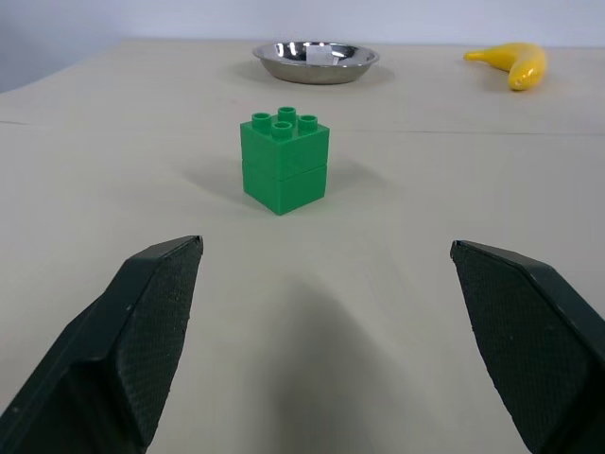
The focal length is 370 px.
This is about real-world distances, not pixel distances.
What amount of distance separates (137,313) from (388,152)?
0.731 ft

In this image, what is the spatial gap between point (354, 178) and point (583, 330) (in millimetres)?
172

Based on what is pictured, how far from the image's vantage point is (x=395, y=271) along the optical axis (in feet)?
0.497

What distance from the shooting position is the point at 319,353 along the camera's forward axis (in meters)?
0.120

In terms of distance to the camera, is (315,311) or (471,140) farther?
(471,140)

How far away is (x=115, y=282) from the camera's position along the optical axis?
68 millimetres

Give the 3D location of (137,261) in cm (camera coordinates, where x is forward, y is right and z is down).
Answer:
(7.4, -3.3, 0.7)

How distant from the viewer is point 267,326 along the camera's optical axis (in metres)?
0.127

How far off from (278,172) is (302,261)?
1.93 inches

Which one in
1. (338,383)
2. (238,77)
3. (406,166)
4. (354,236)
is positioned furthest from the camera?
(238,77)

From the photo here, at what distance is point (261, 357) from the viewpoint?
116 millimetres

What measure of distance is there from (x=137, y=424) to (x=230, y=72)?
18.03 inches

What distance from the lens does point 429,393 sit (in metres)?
0.105

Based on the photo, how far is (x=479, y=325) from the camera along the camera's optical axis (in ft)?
0.288

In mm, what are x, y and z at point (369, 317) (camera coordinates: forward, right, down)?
(132, 24, 31)

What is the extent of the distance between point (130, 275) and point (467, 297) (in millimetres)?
78

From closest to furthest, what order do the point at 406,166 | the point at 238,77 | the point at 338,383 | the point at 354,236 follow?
the point at 338,383 → the point at 354,236 → the point at 406,166 → the point at 238,77

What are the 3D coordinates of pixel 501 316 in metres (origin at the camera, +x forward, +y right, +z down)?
(0.079, 0.043, 0.019)

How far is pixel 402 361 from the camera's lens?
11.6 centimetres

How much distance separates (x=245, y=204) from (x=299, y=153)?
39mm

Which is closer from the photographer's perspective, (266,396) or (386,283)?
(266,396)

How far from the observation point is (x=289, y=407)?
104 millimetres

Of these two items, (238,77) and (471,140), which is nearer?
(471,140)
